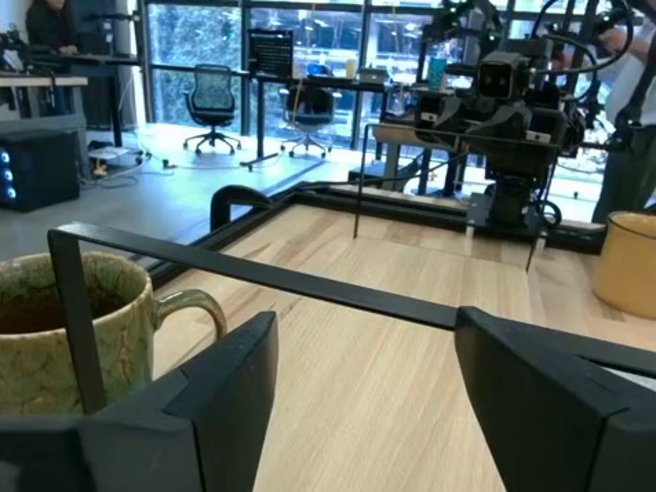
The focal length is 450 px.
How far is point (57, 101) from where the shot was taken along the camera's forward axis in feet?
11.941

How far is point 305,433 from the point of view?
11.98 inches

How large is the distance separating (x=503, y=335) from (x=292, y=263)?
19.38 inches

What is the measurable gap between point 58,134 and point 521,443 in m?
4.005

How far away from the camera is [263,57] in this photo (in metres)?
4.367

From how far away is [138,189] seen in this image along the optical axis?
3.966 meters

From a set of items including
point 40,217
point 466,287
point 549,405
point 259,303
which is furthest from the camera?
point 40,217

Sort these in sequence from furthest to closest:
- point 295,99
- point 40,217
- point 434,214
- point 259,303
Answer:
point 295,99, point 40,217, point 434,214, point 259,303

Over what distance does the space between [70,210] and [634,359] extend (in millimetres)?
3884

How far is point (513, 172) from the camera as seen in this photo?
66.8cm

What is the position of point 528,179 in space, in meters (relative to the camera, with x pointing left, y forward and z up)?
(-0.300, 0.669, 0.099)

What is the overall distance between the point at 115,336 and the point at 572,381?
8.12 inches

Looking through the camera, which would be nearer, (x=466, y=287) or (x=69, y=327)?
(x=69, y=327)

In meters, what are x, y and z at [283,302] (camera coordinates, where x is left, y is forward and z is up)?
(0.048, 0.473, -0.060)

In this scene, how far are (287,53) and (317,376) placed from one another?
4.420m

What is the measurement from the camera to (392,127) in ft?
7.013

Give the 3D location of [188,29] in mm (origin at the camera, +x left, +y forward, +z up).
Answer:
(1479, 4698, 2285)

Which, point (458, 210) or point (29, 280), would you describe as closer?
point (29, 280)

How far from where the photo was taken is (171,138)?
5384 mm

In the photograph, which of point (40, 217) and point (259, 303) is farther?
point (40, 217)

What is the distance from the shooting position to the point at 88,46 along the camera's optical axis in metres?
4.371

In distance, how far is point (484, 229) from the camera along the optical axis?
72.8 centimetres

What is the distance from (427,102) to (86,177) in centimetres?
408.1
